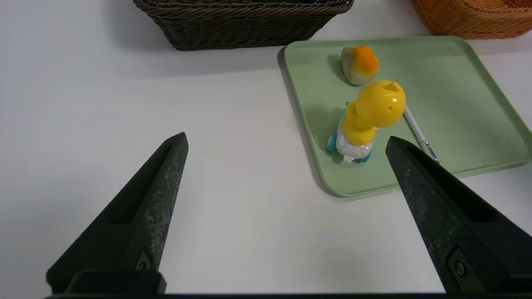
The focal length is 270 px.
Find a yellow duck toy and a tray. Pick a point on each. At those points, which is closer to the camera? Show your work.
Yellow duck toy: at (374, 112), depth ≈ 28.9 cm
Tray: at (471, 125), depth ≈ 43.6 cm
Compare the depths: 28.9 < 43.6
Answer: yellow duck toy
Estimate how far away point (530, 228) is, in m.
0.37
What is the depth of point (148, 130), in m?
0.35
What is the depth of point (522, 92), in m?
0.49
